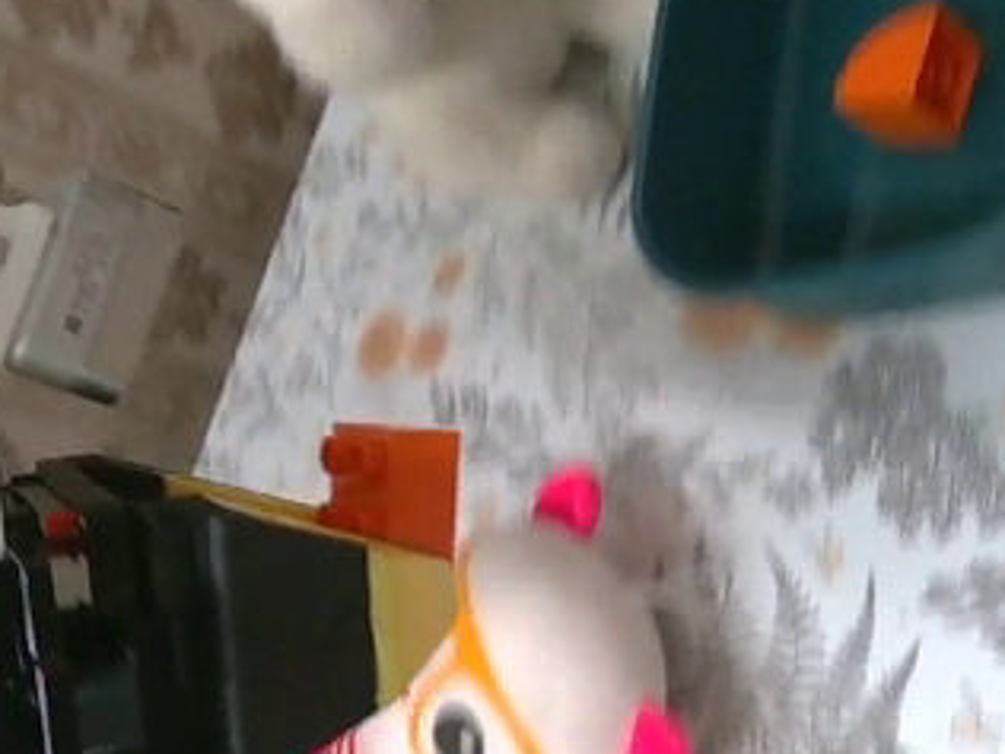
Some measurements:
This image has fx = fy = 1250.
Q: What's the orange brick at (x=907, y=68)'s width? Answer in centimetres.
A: Best guess: 4.3cm.
